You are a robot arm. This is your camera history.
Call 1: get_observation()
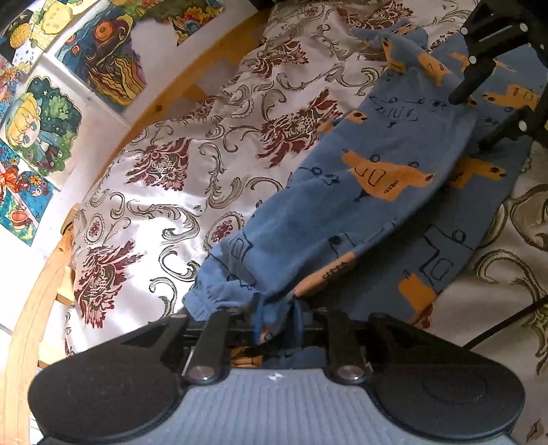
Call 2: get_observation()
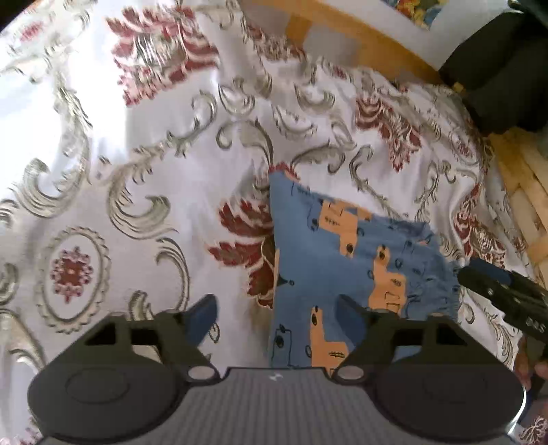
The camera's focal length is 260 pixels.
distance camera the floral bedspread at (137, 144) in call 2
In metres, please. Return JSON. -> {"value_m": 0.219}
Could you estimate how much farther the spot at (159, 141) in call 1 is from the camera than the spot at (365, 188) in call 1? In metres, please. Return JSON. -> {"value_m": 0.324}
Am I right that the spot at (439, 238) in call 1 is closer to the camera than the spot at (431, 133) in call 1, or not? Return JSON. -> {"value": true}
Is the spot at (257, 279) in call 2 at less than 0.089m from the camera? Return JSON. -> {"value": false}
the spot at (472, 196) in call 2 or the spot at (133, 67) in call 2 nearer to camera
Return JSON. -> {"value": "spot at (133, 67) in call 2"}
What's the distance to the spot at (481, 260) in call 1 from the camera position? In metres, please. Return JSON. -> {"value_m": 0.119}
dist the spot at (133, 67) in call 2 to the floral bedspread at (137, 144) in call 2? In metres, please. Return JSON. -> {"value_m": 0.097}
